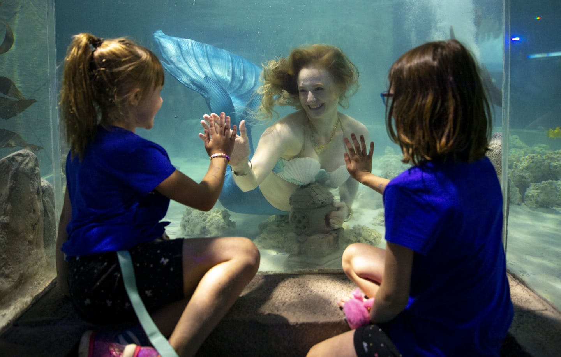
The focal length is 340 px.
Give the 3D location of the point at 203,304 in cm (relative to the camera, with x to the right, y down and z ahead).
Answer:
(-28, 45, 124)

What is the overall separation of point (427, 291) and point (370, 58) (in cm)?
2396

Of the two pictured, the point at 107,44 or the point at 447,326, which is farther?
the point at 107,44

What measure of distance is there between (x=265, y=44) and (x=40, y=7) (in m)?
23.5

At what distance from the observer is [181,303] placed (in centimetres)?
135

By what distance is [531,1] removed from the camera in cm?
282

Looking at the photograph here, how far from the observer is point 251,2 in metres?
14.8

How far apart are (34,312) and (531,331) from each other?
2.23 meters

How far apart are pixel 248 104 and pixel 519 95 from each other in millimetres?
2661

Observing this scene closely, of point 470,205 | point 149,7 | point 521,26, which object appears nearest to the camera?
point 470,205

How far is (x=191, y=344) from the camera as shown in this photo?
1215 mm

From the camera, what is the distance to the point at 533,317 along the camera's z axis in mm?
1565

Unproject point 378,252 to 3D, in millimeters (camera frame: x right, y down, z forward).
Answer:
(429, 324, 1516)

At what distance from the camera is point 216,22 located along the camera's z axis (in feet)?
53.7

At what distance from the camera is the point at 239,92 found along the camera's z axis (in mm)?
4082

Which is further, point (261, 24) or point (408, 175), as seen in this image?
point (261, 24)

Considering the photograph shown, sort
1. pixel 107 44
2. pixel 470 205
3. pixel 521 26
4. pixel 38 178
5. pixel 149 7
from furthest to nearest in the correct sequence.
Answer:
pixel 149 7, pixel 521 26, pixel 38 178, pixel 107 44, pixel 470 205

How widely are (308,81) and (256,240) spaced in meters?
1.64

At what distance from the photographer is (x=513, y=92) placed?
2574mm

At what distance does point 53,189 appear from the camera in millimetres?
2408

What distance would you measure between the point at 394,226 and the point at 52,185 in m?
2.41

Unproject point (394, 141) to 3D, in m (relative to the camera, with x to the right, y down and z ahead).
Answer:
(0.38, -0.12, 1.17)

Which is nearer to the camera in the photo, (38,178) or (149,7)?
(38,178)
